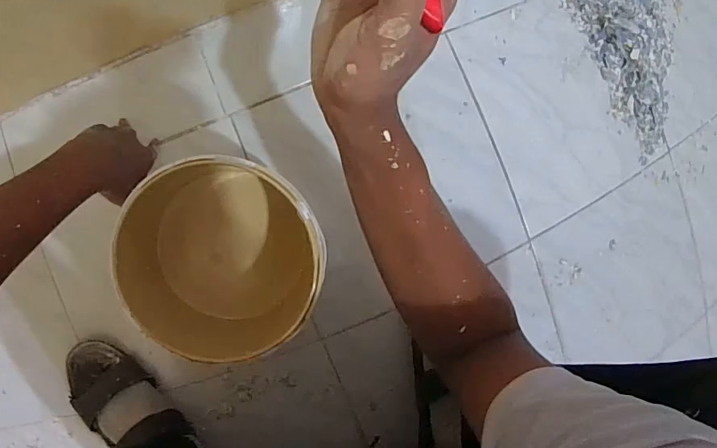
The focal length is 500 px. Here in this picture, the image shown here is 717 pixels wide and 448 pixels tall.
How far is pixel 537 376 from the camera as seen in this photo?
303 mm

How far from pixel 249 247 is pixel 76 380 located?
0.981 ft

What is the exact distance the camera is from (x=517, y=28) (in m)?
0.625

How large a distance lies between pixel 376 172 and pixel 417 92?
0.344m

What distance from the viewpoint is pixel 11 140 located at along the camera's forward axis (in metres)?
0.534

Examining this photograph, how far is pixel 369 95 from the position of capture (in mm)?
248

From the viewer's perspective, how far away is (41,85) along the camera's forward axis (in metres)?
0.524

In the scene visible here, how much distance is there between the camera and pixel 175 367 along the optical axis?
57.9 cm

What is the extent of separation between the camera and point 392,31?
0.214m

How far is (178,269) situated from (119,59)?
0.899 feet

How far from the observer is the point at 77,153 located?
15.04 inches

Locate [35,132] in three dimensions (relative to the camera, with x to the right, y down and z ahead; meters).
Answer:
(-0.419, -0.106, 0.539)

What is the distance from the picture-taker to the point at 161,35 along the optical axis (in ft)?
1.773

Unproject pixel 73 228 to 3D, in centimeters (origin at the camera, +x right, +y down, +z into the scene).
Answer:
(-35.4, 1.7, 55.0)

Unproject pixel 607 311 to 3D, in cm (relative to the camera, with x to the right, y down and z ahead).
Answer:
(37.2, 14.4, 66.7)
